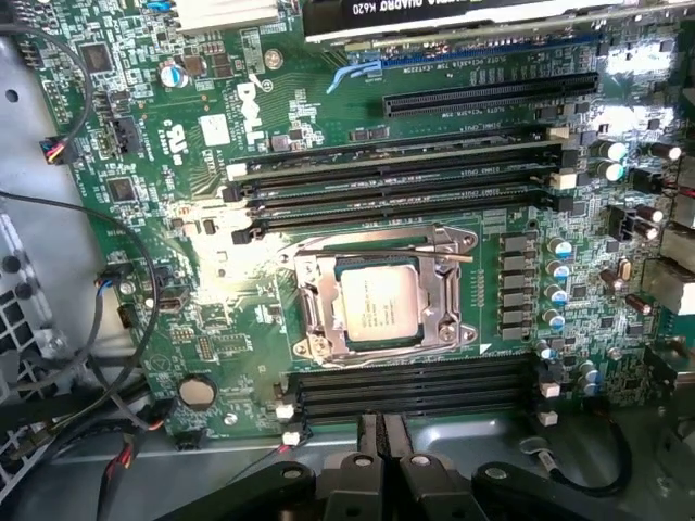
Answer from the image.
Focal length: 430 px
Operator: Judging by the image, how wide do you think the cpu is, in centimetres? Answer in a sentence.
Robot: Side to side, the width of the cpu is about 3.9 cm.
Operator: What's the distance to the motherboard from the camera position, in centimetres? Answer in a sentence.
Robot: The camera's distance to the motherboard comes out to 20.2 cm.
